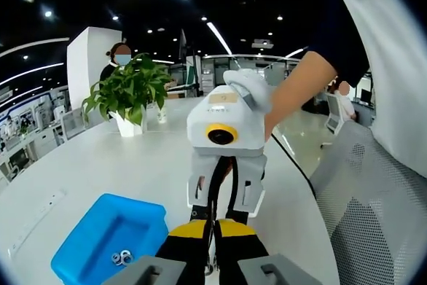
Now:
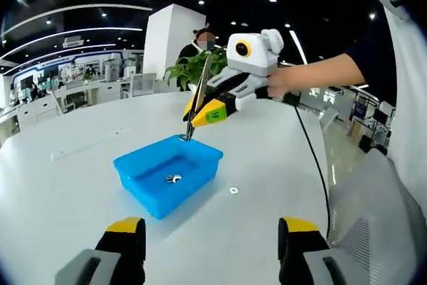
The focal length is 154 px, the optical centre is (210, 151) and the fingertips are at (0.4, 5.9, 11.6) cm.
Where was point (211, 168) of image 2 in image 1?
[160, 234]
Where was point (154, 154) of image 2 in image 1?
[91, 229]
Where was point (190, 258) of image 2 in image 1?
out of view
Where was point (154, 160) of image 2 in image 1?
[92, 239]
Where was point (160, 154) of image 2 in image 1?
[98, 224]
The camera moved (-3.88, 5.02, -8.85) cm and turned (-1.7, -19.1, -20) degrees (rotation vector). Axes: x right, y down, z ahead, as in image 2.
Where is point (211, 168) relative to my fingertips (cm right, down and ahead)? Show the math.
Match in image 1: (160, 234)
Lens distortion: too large to triangulate
Estimated depth ≈ 27.7 cm
Right of the camera = (x − centre x) × depth ÷ focal length = (211 − 210) × 27.7 ÷ 154 = 0.2 cm
Down from the camera = (y − centre y) × depth ÷ focal length = (168 − 151) × 27.7 ÷ 154 = 3.1 cm
Offset = (right, down, depth) − fingertips = (0.2, 3.1, 27.7) − (0.4, 5.9, 11.6) = (-0.2, -2.8, 16.1) cm
Between the fingers? no
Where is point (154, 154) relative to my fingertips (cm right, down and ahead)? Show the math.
Match in image 1: (91, 229)
Lens distortion: too large to triangulate
Estimated depth ≈ 29.5 cm
Right of the camera ≈ -11.3 cm
Down from the camera ≈ 0.7 cm
Offset = (right, down, depth) − fingertips = (-11.3, 0.7, 29.5) − (0.4, 5.9, 11.6) = (-11.7, -5.2, 17.9) cm
Between the fingers? no
